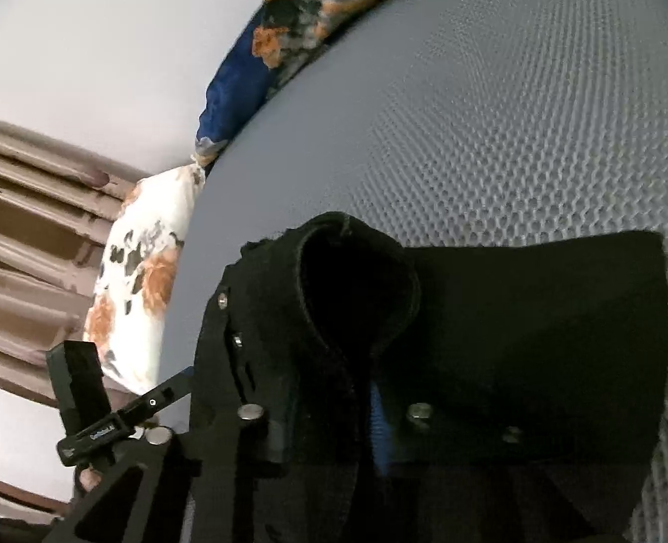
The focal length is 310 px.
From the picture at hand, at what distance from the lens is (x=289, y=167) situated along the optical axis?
0.972ft

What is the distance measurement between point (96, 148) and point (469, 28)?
1.21 m

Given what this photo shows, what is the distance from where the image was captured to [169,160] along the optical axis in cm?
88.8

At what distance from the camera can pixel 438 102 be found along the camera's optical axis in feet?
0.51

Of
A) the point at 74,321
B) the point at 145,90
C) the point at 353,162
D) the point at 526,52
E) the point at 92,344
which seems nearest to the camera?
the point at 526,52

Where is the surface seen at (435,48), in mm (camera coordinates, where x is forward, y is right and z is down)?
(172, 75, -164)

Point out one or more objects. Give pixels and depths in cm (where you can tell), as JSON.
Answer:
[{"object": "pants", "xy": [507, 325]}, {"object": "white floral pillow", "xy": [140, 284], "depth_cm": 64.8}]

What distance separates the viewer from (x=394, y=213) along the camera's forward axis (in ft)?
0.53

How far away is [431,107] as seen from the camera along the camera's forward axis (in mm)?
160

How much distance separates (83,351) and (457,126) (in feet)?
1.24

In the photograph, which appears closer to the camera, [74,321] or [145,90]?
[145,90]

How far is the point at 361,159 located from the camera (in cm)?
20.1

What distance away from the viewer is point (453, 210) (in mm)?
132

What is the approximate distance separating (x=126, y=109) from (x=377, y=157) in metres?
0.85

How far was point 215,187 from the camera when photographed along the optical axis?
573 mm

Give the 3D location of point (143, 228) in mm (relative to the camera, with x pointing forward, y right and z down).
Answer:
(701, -509, -117)

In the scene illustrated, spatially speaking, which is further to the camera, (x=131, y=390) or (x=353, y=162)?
(x=131, y=390)

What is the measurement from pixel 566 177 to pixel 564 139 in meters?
0.02
